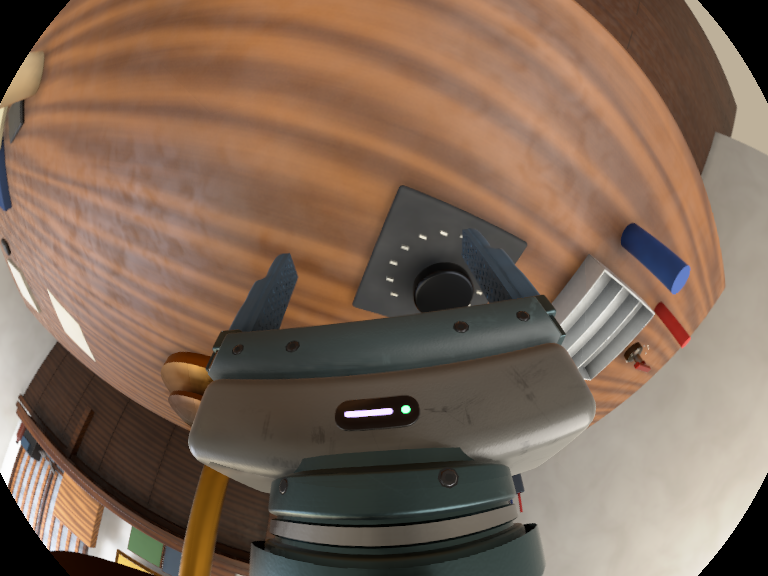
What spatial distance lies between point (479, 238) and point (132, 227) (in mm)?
372

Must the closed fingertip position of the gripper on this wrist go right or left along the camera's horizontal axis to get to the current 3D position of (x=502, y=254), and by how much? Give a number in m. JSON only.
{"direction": "right", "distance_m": 0.066}

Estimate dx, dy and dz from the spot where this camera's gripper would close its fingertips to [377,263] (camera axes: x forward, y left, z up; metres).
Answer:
(0.062, 0.001, -0.001)

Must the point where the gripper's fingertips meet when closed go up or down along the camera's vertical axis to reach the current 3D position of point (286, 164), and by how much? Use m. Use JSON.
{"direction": "up", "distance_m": 0.076}

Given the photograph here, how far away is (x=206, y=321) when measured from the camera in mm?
288

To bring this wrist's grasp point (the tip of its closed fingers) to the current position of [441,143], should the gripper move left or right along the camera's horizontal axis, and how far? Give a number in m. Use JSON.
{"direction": "right", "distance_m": 0.048}

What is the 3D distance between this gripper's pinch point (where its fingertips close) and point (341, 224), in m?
0.065

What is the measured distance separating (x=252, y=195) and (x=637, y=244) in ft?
1.263

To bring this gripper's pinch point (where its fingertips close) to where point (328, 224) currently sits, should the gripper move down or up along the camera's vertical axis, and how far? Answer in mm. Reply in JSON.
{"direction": "up", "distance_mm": 31}

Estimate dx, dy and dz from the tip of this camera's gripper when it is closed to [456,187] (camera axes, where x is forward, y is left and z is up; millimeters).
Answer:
(26, -62, 58)

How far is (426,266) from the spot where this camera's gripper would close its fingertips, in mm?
76

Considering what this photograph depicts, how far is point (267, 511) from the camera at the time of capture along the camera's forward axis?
1.149 meters

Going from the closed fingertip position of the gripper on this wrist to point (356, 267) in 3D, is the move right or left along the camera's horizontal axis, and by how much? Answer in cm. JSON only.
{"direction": "left", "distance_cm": 2.1}

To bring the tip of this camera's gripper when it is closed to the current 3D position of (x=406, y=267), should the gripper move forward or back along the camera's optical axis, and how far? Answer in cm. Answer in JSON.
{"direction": "forward", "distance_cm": 6.4}

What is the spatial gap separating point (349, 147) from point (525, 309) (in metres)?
0.165

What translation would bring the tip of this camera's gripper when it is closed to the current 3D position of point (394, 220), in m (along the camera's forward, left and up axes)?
(0.038, -0.013, 0.031)

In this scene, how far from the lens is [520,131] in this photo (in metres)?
0.155

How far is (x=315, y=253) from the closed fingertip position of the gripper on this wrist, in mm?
87

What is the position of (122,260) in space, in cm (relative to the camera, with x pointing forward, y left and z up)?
(22.8, 37.3, 3.9)

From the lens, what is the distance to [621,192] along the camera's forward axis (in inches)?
6.71
